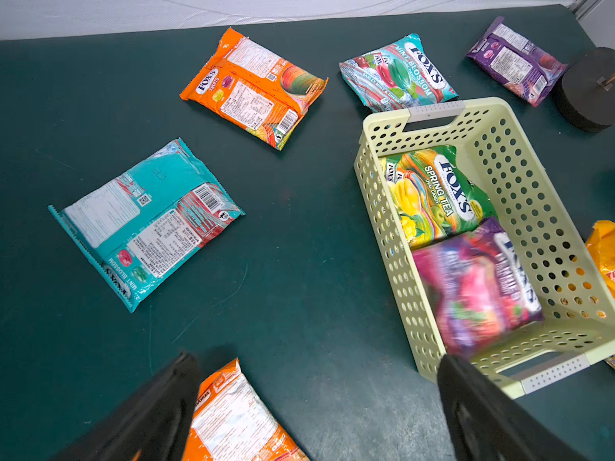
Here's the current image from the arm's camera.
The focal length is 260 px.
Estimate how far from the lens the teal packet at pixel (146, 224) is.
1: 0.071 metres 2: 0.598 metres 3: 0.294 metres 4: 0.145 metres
3
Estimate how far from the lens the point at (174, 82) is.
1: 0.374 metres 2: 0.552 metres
1
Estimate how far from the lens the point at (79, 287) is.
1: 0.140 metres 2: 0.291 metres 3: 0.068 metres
2
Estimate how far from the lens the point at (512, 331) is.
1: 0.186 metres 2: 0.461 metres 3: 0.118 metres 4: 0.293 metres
4
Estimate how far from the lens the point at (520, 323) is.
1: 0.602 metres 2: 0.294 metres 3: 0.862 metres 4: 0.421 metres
2
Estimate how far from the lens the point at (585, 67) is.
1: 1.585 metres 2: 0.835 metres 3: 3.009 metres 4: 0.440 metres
4
